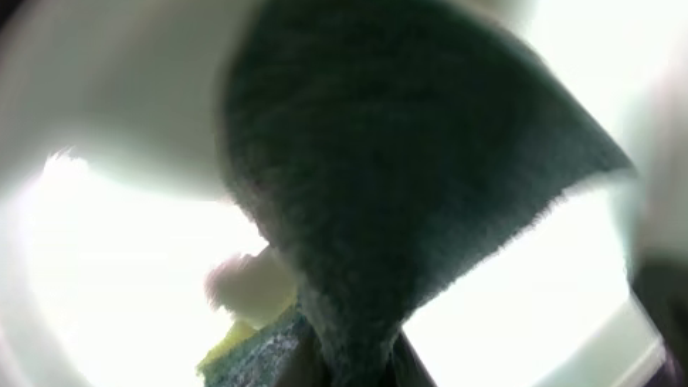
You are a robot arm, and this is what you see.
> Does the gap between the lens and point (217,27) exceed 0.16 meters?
Nope.
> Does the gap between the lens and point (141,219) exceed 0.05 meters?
Yep.
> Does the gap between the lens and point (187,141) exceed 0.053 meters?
Yep.
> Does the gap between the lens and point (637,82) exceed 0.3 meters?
Nope.
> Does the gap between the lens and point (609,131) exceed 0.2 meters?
Nope.
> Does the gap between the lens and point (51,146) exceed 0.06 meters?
Yep.
